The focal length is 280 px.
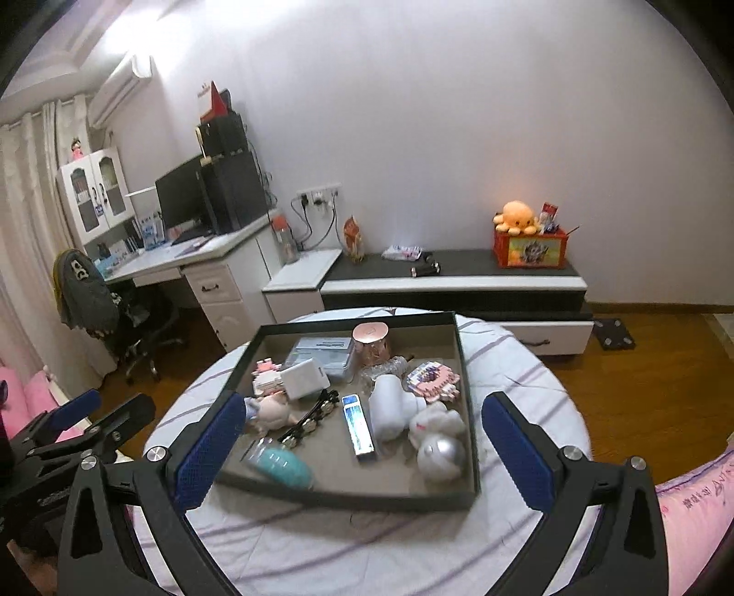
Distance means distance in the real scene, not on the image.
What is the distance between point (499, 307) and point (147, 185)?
2454 mm

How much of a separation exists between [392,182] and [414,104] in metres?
0.401

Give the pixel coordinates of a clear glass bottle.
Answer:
(387, 367)

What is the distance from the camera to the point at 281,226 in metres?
1.371

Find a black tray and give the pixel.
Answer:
[458, 358]

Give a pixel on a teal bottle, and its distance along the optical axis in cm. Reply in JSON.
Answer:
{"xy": [282, 463], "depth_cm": 22.6}

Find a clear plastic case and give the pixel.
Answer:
(320, 355)

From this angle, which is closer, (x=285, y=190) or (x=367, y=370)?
(x=367, y=370)

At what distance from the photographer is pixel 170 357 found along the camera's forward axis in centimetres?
171.1

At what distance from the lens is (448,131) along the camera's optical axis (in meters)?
1.028

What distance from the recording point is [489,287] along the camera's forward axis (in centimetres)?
102.7

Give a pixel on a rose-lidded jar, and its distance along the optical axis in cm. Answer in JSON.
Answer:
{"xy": [372, 341], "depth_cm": 33.7}

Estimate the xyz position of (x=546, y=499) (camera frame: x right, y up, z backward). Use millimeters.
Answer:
(55, -55, -57)

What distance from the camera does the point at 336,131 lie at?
3.732 ft

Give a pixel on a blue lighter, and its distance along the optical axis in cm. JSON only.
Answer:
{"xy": [359, 428], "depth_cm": 27.8}

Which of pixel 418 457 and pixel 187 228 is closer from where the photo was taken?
pixel 418 457

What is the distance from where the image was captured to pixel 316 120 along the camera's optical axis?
1115 millimetres

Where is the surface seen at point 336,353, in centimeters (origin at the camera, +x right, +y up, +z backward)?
(-3.3, -5.0, -36.3)

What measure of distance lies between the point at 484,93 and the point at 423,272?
0.887 m

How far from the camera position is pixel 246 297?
1202mm

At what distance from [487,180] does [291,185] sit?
980 millimetres

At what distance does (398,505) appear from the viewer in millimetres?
187
